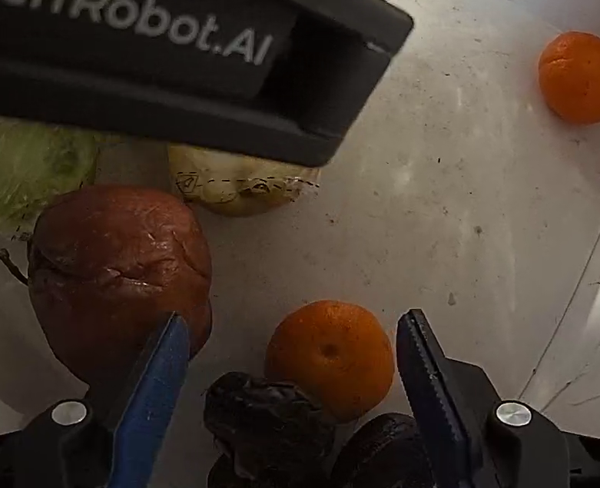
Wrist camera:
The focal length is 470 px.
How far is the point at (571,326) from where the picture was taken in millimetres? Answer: Somewhere near 169 millimeters.
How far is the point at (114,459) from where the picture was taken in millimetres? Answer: Somewhere near 70 millimeters.
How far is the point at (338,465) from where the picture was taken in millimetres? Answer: Somewhere near 142 millimeters.
